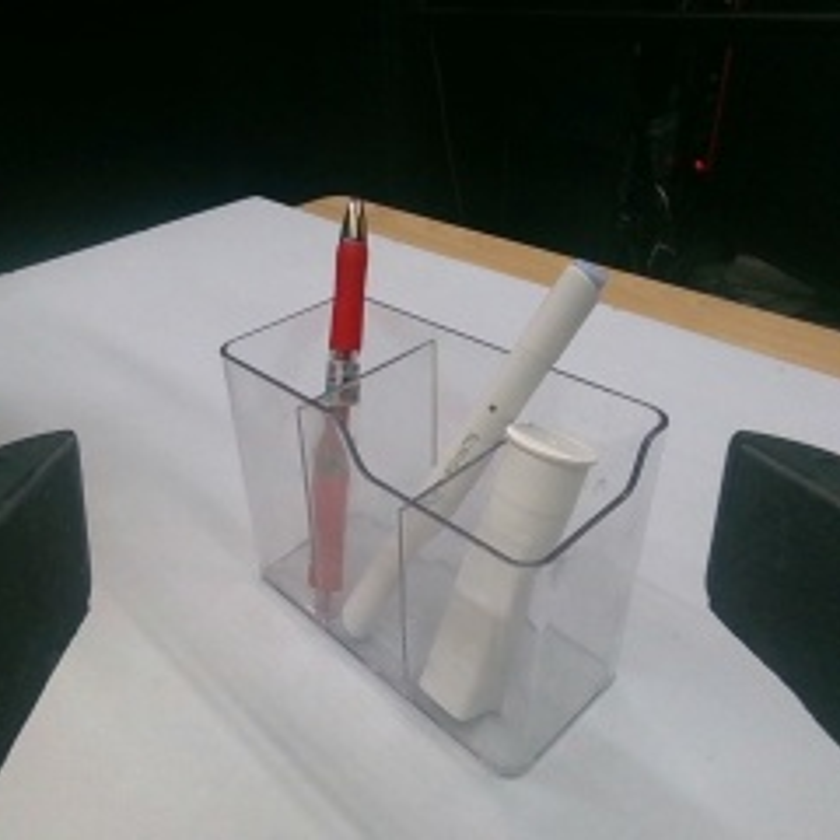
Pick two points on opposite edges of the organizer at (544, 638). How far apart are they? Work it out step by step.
Actual size ≈ 13.2 cm
Edges: (242, 463), (628, 608)
Size in the image = √((628 - 242)² + (608 - 463)²) = 412 px
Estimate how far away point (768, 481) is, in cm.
8.1
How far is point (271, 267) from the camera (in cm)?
59.1
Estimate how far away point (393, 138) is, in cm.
164.2
